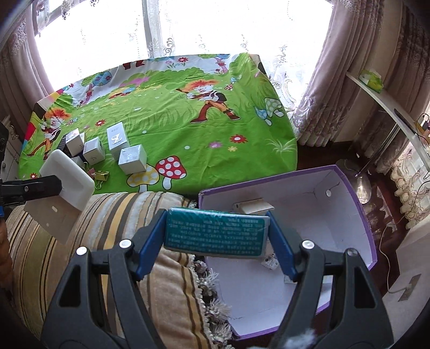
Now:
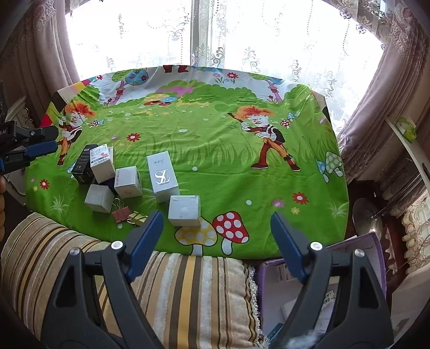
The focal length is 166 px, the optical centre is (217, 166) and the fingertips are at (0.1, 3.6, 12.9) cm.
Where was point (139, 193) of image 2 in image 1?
[102, 157]
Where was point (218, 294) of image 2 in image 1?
[148, 210]
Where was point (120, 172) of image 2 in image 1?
[87, 143]
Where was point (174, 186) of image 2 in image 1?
[124, 142]
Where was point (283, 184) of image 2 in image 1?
[221, 130]
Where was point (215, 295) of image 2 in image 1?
[145, 211]
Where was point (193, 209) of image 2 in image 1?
[136, 154]
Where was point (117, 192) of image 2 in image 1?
[86, 160]
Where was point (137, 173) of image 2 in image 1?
[100, 142]
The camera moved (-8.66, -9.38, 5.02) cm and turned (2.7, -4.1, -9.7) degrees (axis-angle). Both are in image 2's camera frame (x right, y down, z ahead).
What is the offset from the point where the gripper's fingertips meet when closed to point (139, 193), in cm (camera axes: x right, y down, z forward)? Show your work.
Same point in image 1: (102, 157)
Lens distortion: too large to triangulate
Depth ≈ 26.6 cm
Right of the camera ≈ -13.7 cm
Down from the camera ≈ 4.6 cm
From the fingertips = (right, down, depth) - fingertips = (-13.7, 4.6, 26.6) - (0.1, 3.6, 12.9) = (-13.8, 1.0, 13.7) cm
Would the fingertips close on that exact spot? no
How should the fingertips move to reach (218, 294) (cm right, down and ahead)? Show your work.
Same point in image 1: (148, 210)
Lens distortion: too large to triangulate
Depth ≈ 14.6 cm
Right of the camera ≈ 0.1 cm
Down from the camera ≈ 14.4 cm
From the fingertips = (right, down, depth) - fingertips = (0.1, 14.4, 14.6) - (0.1, 3.6, 12.9) = (0.0, 10.8, 1.7) cm
Would the fingertips close on that exact spot? no
